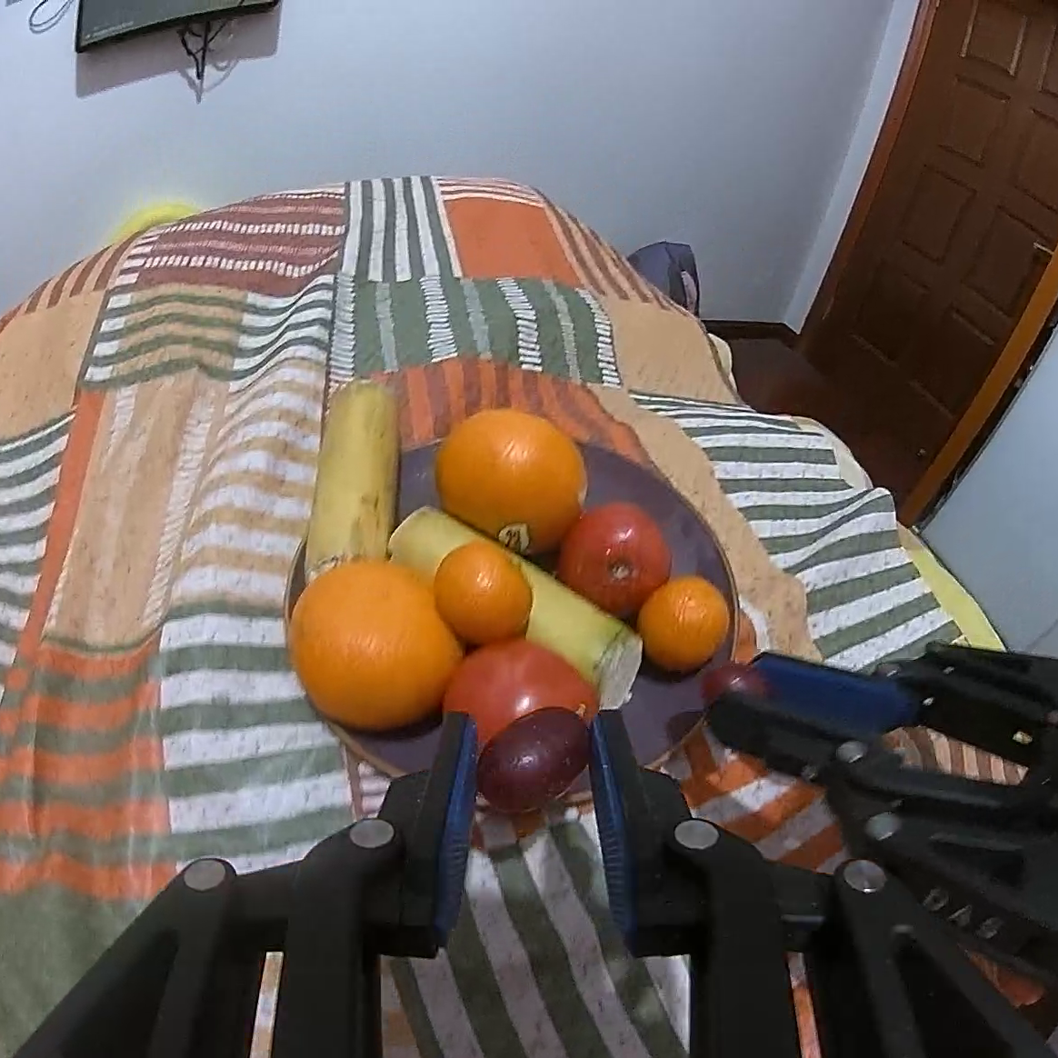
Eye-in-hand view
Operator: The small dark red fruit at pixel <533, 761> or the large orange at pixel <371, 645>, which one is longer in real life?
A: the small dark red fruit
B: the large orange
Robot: B
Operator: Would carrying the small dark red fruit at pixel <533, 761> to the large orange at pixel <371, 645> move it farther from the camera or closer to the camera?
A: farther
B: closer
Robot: A
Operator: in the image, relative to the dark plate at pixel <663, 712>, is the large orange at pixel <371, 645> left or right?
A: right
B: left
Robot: B
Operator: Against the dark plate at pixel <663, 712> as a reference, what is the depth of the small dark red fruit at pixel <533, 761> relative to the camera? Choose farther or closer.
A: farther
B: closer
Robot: B
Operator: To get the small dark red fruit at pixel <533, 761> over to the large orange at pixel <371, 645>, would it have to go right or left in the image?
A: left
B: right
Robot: A
